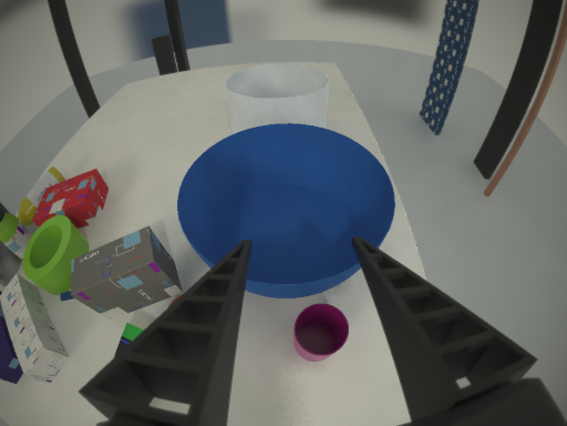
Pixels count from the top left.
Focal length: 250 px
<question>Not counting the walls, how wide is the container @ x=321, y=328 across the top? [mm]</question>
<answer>Around 42 mm.</answer>
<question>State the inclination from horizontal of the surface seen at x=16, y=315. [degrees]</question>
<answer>Around 0°.</answer>
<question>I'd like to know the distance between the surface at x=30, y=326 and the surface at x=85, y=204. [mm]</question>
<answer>Around 195 mm.</answer>
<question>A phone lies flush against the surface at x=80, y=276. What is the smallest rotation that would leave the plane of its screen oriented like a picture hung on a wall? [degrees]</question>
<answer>Around 90°.</answer>
